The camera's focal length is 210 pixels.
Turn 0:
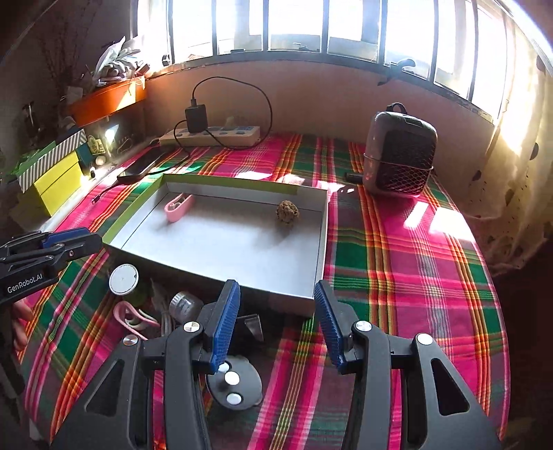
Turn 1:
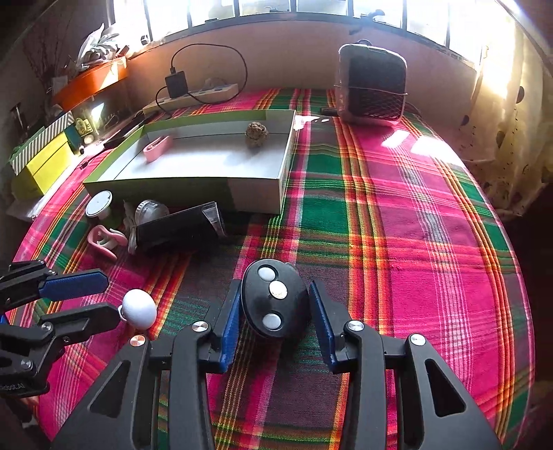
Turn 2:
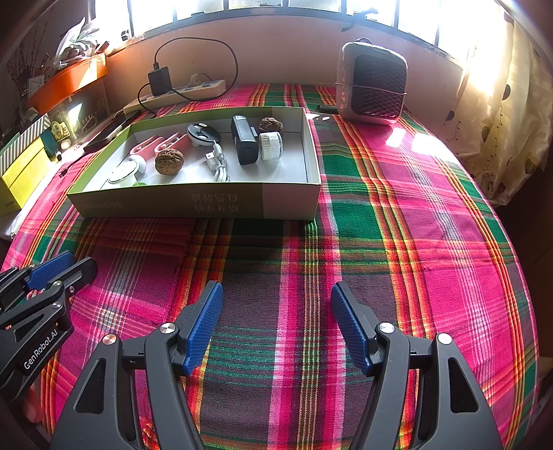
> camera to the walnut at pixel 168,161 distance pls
177 mm
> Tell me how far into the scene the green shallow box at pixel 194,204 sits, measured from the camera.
144 mm
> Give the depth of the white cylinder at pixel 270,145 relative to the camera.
185 mm
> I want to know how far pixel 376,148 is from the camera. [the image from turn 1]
237 mm
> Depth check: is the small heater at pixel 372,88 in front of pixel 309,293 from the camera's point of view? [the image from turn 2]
no
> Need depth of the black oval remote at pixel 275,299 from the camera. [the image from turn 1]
109 mm
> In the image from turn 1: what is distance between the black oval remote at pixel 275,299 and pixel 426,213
160 mm
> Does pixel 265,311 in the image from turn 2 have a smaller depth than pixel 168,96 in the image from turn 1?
yes
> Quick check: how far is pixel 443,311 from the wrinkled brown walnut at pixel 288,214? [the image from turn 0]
208 mm
